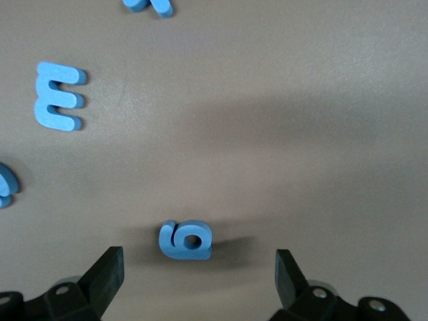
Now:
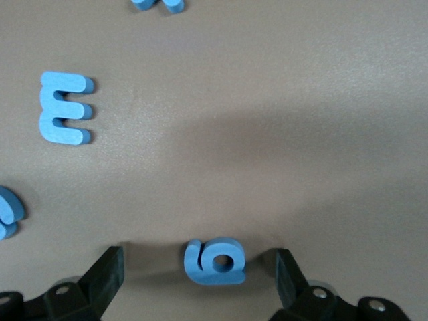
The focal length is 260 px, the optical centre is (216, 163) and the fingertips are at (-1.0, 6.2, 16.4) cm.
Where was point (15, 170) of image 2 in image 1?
[10, 149]
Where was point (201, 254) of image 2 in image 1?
[174, 233]
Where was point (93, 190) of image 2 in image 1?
[82, 171]
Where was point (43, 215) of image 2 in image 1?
[35, 190]
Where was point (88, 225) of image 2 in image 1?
[76, 201]
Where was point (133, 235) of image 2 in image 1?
[116, 212]
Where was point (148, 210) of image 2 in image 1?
[130, 193]
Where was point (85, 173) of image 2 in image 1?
[75, 156]
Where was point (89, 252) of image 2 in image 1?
[77, 225]
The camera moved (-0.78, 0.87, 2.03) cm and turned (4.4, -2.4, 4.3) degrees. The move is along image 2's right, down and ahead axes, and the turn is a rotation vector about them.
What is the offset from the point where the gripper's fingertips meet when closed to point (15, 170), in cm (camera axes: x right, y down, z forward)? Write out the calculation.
Same point in image 1: (10, 149)
Lens distortion: small, but the point shifts too little to triangulate reliably
Depth ~ 14.6 cm
Right of the camera = (x - centre x) * depth / focal length = (15 - 216) * 14.6 / 260 = -11.3 cm
Down from the camera = (y - centre y) * depth / focal length = (170 - 163) * 14.6 / 260 = 0.4 cm
From the fingertips = (right, down, depth) - fingertips = (-11.3, 0.4, 14.6) - (-1.0, 6.2, 16.4) = (-10.3, -5.8, -1.8) cm
Would the fingertips close on that exact spot? no
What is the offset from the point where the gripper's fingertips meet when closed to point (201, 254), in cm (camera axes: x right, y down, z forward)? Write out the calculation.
Same point in image 1: (174, 233)
Lens distortion: small
With the camera's turn undone = (174, 233) rotated by (-4.4, 2.4, -4.3) degrees = (190, 257)
Shift in x = 190 - 201 = -11 px
Pixels from centre = 190 - 216 = -26 px
Depth = (focal length * move right - pixels from centre * move ahead) / shift = (260 * (-0.78) - (-26) * 2.03) / (-11) = (-202.8 - (-52.78)) / (-11) = -150.02 / (-11) = 13.6 cm
Right of the camera = (x - centre x) * depth / focal length = (201 - 216) * 13.6 / 260 = -0.8 cm
Down from the camera = (y - centre y) * depth / focal length = (254 - 163) * 13.6 / 260 = 4.8 cm
From the fingertips = (right, down, depth) - fingertips = (-0.8, 4.8, 13.6) - (-1.0, 6.2, 16.4) = (0.2, -1.4, -2.8) cm
Would the fingertips close on that exact spot? maybe
